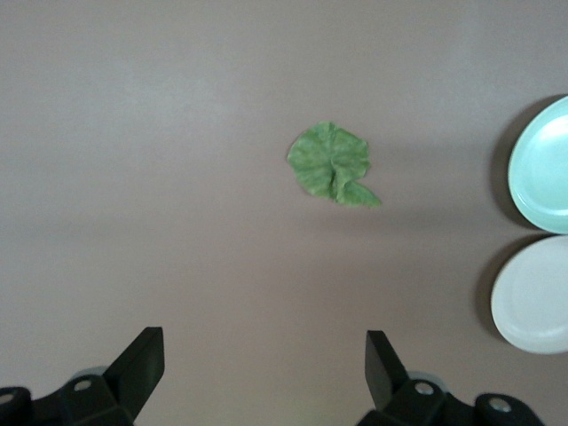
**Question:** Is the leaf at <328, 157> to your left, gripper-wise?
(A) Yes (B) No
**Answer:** (B) No

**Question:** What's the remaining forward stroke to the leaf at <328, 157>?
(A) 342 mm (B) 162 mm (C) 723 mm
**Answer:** (A) 342 mm

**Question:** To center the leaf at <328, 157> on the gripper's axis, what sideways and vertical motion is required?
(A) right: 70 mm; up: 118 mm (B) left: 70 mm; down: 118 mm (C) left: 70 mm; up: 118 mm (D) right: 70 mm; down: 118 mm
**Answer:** (A) right: 70 mm; up: 118 mm

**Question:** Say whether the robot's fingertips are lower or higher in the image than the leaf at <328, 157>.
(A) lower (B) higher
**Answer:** (A) lower

